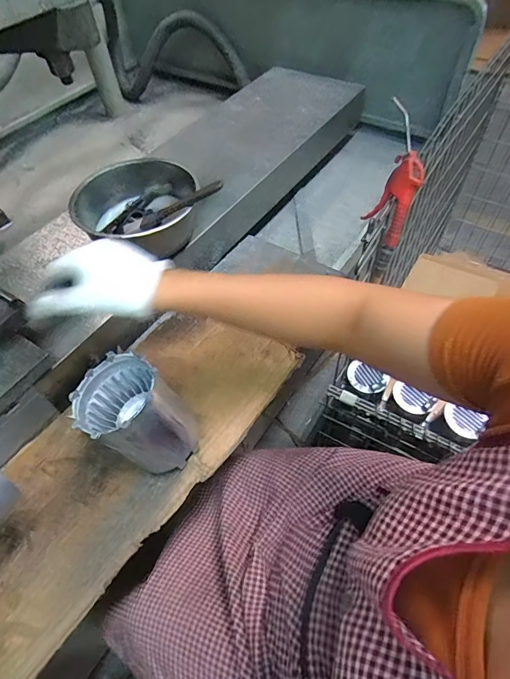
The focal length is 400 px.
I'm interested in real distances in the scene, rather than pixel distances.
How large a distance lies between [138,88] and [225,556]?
1.286 metres

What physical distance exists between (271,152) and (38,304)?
56.9 centimetres

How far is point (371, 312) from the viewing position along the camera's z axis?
37.4cm

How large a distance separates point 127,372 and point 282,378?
195mm

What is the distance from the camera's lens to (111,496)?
467 millimetres

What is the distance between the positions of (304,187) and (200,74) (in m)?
0.580

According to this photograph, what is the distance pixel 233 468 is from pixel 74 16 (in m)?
0.605

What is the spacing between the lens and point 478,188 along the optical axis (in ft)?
4.255

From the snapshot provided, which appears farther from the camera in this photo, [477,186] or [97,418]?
[477,186]

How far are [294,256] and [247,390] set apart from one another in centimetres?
26.9

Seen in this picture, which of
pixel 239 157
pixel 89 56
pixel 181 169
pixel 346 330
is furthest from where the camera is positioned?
pixel 89 56

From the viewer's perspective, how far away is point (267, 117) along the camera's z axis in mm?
837

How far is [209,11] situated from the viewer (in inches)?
41.43

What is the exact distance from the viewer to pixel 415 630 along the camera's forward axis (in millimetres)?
243

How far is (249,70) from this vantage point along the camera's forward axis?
1057 millimetres

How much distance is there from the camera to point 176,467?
47.1 cm

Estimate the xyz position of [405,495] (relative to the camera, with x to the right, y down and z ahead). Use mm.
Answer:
(117, 121, 312)

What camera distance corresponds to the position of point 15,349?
48.0cm

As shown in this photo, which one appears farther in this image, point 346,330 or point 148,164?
point 148,164

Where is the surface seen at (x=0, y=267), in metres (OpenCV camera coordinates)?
(-0.405, -0.116, 0.640)

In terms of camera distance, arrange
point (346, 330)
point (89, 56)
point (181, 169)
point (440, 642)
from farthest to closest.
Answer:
point (89, 56) → point (181, 169) → point (346, 330) → point (440, 642)

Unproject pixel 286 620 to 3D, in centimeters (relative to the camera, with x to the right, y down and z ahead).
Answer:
(3.5, 31.1, 44.3)

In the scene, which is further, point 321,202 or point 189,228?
point 321,202
